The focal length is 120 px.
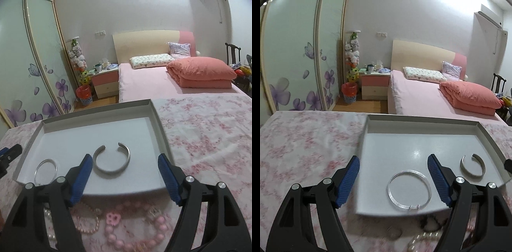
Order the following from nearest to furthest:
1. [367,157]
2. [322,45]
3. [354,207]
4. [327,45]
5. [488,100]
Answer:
1. [354,207]
2. [367,157]
3. [488,100]
4. [322,45]
5. [327,45]

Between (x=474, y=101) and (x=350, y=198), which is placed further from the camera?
(x=474, y=101)

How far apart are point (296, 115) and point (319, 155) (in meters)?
0.220

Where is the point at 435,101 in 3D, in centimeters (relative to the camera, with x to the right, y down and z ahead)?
(51.8, -25.9, 115.4)

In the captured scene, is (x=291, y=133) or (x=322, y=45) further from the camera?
(x=322, y=45)

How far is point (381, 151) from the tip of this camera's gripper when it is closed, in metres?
0.106

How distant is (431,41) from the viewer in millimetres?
1641

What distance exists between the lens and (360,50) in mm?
1763

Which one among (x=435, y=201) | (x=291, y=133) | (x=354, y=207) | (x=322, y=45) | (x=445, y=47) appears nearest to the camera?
(x=354, y=207)

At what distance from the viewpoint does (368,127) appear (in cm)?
27.5

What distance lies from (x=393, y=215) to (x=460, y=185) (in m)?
0.093

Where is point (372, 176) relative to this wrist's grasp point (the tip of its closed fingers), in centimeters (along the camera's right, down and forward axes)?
(-3.3, 5.1, 5.8)

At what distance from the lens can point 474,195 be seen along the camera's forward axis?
5.3 cm

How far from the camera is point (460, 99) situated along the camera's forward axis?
984mm

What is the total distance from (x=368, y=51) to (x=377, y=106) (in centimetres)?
100.7

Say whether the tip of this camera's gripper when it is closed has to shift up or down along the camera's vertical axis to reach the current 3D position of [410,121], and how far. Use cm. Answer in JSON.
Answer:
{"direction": "up", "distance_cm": 4.5}

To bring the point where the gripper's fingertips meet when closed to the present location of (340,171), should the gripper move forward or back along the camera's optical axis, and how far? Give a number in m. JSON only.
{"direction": "back", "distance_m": 0.047}

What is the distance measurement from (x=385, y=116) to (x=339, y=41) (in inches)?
80.27

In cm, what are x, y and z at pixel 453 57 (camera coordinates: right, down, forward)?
(124.3, -129.4, 172.3)

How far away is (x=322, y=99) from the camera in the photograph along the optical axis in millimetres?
1389

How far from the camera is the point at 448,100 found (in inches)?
46.77

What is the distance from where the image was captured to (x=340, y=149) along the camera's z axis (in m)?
0.230

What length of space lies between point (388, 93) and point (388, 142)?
1.575 meters

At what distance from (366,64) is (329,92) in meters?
0.851

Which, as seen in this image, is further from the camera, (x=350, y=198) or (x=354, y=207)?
(x=350, y=198)

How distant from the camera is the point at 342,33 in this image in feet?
4.862

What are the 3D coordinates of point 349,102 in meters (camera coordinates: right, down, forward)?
(-0.607, -0.382, 1.884)
